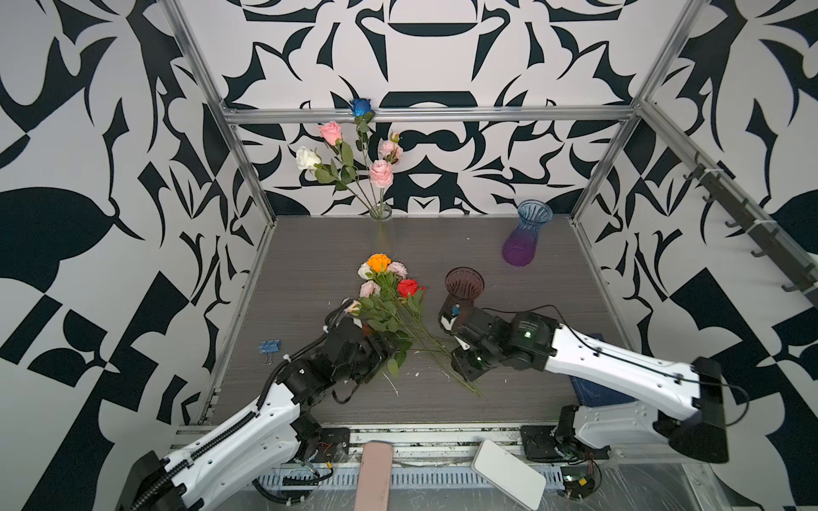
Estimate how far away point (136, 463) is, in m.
0.43
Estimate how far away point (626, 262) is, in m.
1.01
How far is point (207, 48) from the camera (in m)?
0.84
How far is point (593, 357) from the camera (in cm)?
46.0
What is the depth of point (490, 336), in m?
0.54
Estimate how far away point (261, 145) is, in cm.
104.8
